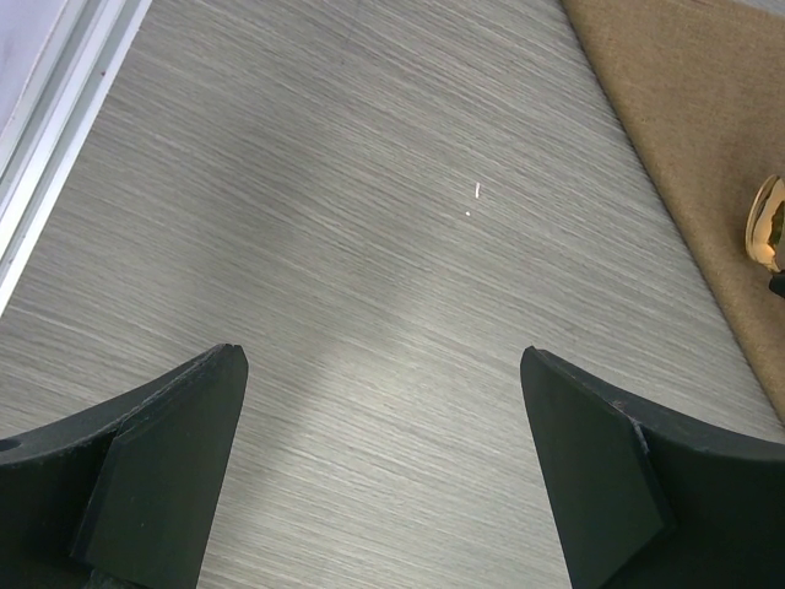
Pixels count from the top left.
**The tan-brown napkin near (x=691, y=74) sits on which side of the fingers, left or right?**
right

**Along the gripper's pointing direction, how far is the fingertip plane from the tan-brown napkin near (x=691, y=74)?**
26.7 cm

